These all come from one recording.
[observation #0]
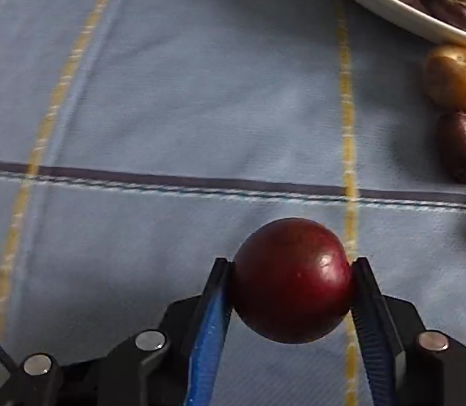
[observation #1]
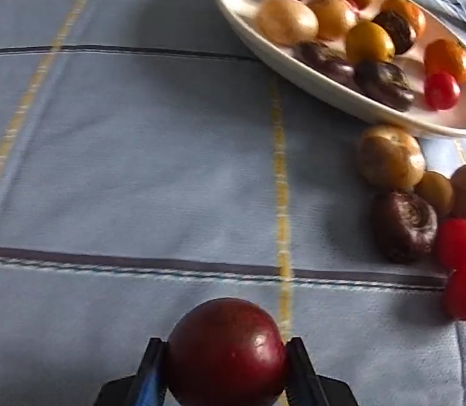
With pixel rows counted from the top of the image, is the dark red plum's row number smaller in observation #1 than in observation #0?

no

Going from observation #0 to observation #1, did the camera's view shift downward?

no

